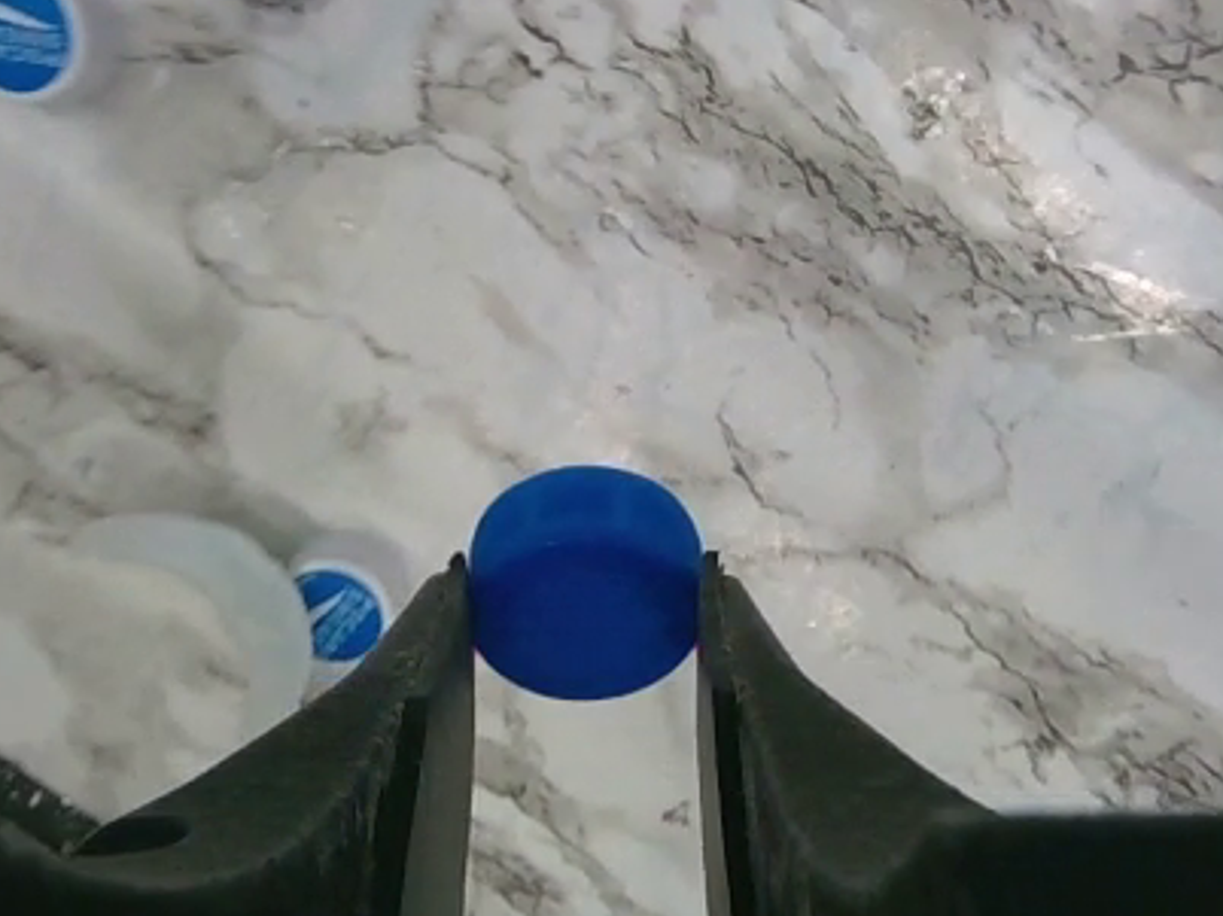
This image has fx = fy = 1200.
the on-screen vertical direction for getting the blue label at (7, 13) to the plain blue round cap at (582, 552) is down
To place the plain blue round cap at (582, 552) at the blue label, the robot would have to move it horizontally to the left in the image.
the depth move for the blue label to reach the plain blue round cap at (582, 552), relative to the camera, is closer
